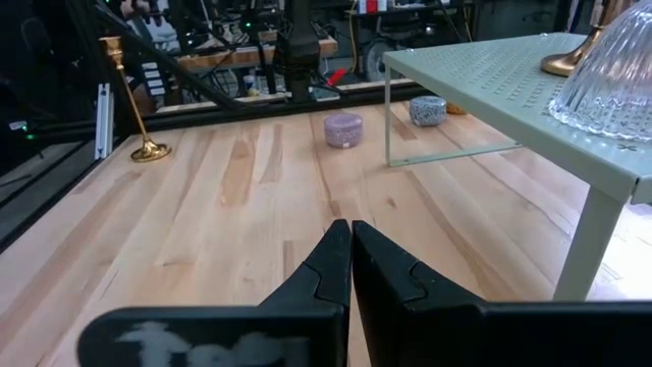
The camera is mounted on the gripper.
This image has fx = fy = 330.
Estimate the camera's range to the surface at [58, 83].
around 67 cm

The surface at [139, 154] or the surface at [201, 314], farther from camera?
the surface at [139, 154]

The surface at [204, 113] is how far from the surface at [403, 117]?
around 41 cm

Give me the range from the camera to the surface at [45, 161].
around 59 cm

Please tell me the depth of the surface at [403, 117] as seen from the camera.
around 61 cm

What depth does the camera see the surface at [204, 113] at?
around 69 cm

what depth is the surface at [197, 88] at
around 65 cm

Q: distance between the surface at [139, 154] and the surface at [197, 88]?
around 18 cm

